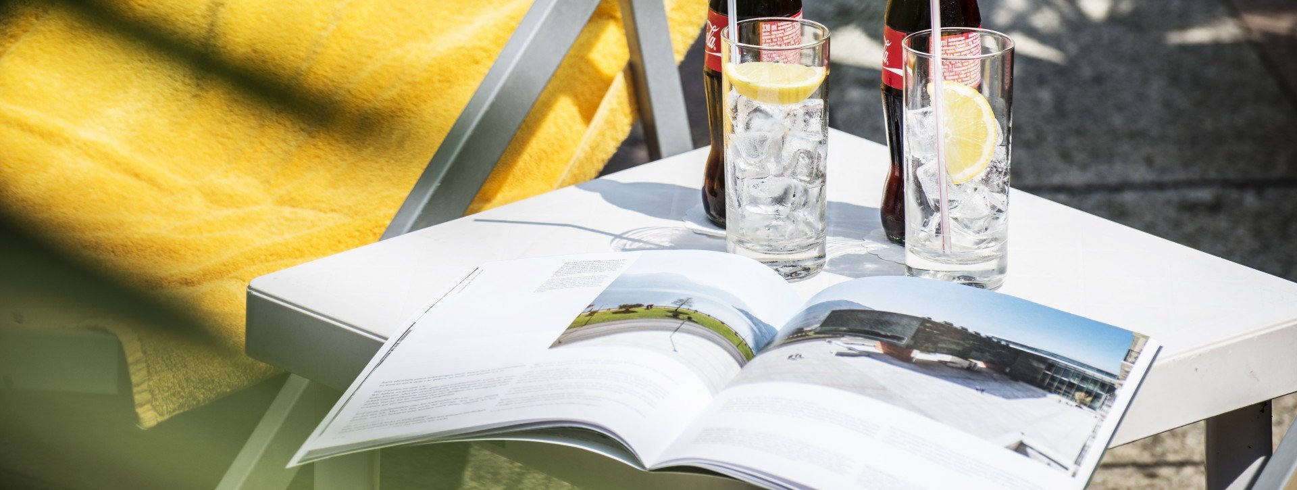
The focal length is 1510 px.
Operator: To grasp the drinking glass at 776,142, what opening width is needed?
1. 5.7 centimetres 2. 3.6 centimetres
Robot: 1
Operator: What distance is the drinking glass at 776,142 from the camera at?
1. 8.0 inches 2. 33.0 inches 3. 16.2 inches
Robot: 2
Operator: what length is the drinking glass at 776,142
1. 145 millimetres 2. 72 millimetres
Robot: 1
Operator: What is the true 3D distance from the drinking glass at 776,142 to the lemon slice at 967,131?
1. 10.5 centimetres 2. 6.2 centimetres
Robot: 1
